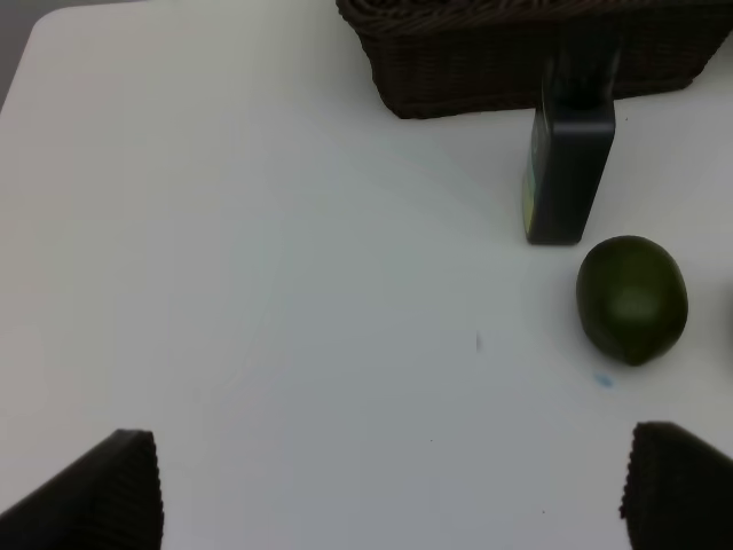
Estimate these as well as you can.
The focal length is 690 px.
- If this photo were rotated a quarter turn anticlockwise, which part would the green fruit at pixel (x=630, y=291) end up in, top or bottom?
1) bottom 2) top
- 2
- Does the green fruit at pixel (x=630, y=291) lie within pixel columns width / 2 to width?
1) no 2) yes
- 2
